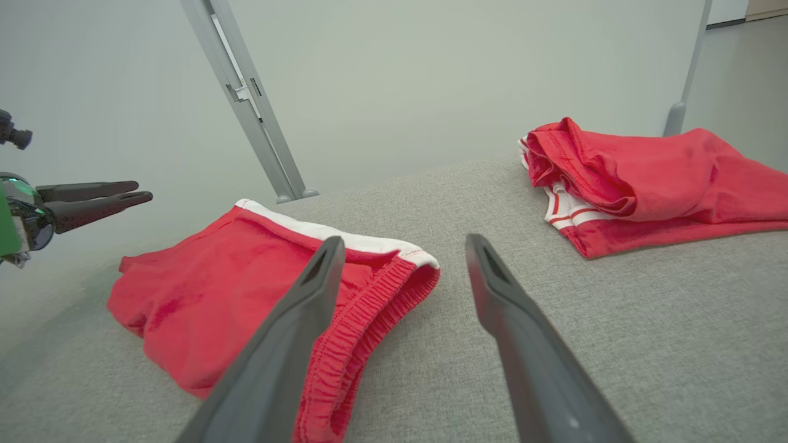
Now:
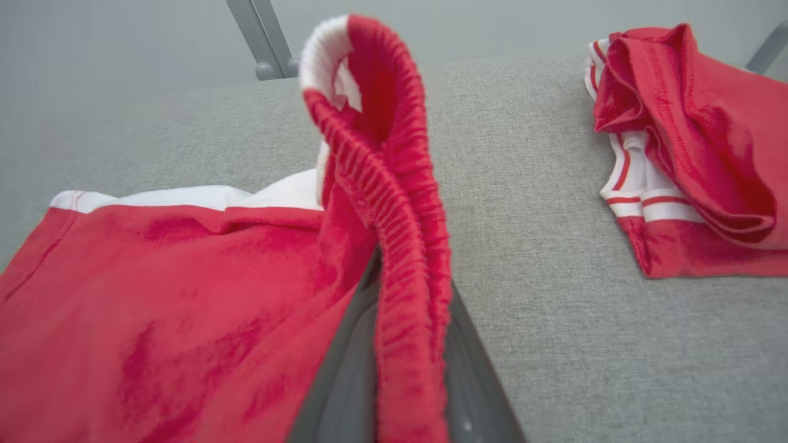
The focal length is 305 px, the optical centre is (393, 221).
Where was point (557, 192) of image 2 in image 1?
[517, 224]
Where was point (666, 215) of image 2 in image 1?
[585, 218]
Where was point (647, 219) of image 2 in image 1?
[576, 225]
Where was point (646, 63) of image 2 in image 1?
[548, 141]
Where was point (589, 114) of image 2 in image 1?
[528, 180]
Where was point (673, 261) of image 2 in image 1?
[598, 244]
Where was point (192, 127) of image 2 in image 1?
hidden
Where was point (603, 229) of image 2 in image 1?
[552, 239]
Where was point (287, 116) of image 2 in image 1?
[321, 214]
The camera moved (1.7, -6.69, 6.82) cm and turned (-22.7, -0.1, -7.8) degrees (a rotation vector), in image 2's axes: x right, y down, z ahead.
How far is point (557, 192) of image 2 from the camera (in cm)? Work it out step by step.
Same point in image 1: (517, 224)
Lens distortion: small
With the camera's turn undone = (517, 224) rotated by (22.7, 0.1, 7.8) degrees = (533, 116)
Parallax in y = 116 - 192 = -76 px
Pixels from centre = 116 - 221 = -105 px
Depth = (focal length * move down - pixels from centre * move ahead) / parallax = (305 * (-6.69) - (-105) * 6.82) / (-76) = (-2040.45 - (-716.1)) / (-76) = -1324.35 / (-76) = 17.4 cm
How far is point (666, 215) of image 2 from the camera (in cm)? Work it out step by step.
Same point in image 1: (585, 218)
Lens distortion: too large to triangulate
Depth: about 14.6 cm
